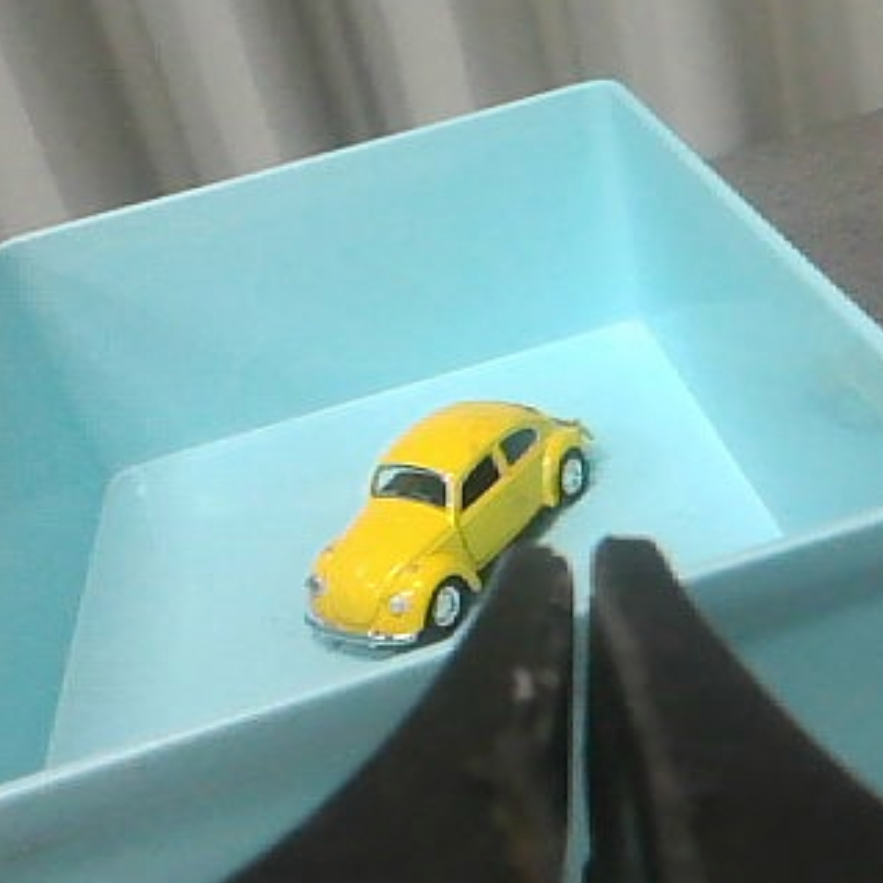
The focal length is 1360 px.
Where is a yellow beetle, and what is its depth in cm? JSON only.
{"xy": [477, 469], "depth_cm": 40.8}
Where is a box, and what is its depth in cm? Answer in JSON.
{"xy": [42, 698], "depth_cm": 40.0}
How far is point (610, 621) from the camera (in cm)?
9.5
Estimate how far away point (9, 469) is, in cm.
43.7
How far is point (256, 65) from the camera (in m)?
0.677
